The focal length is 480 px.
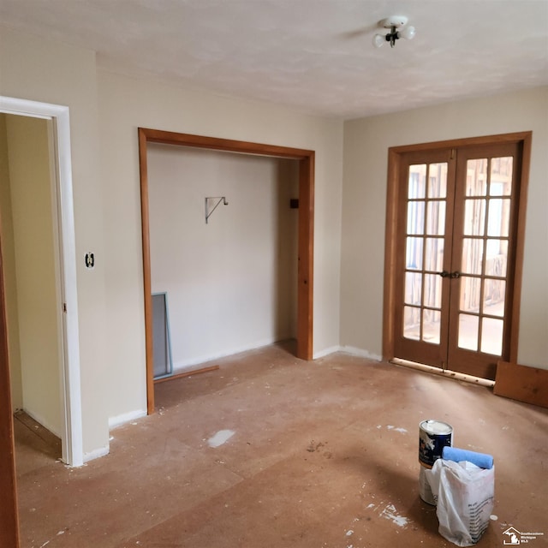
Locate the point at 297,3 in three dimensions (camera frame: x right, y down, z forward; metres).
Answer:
(0.11, -1.24, 2.20)

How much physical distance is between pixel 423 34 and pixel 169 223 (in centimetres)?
284

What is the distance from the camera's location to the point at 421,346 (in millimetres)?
4785

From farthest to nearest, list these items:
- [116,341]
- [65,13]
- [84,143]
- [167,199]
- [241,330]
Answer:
1. [241,330]
2. [167,199]
3. [116,341]
4. [84,143]
5. [65,13]

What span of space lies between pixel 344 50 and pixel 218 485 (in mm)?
2647

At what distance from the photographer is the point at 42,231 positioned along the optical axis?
315 centimetres

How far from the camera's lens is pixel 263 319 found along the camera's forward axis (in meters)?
5.66

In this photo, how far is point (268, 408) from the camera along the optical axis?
383 centimetres

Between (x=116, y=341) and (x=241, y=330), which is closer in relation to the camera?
(x=116, y=341)

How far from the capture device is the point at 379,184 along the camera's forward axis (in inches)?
191

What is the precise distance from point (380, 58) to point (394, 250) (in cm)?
225

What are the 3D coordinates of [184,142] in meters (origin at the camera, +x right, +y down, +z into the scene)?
(-0.71, -1.04, 3.78)

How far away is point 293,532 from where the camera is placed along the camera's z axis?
2.35m

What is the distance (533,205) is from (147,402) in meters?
3.43

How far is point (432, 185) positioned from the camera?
15.0 feet

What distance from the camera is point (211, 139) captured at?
3.92 metres

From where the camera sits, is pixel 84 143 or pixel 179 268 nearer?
pixel 84 143

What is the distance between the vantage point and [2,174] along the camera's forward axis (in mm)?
3436

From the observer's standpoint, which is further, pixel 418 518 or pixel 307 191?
pixel 307 191

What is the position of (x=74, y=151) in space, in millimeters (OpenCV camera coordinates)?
(-1162, -712, 2793)

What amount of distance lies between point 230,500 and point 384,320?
282cm

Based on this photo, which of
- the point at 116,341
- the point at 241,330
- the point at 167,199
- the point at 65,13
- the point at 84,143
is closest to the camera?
the point at 65,13

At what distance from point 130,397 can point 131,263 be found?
39.8 inches
